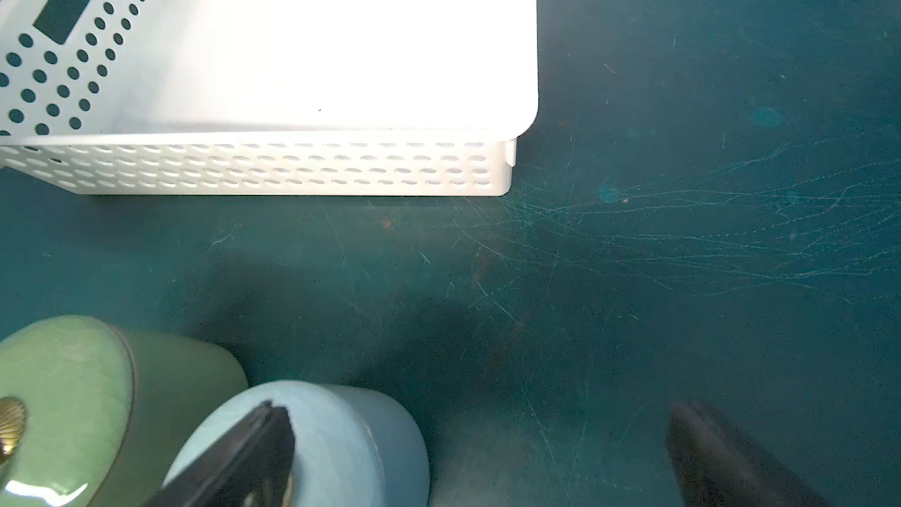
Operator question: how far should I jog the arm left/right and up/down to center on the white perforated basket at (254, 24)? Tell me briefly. Slide 19.1 cm to the left and 5.9 cm up.
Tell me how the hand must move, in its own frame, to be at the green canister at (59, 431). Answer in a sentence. It's 15.3 cm to the left, 4.9 cm down and 3.6 cm forward in the gripper's frame.
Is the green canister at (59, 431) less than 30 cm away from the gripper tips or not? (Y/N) Y.
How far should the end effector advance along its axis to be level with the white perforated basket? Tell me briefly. 31.8 cm or so.
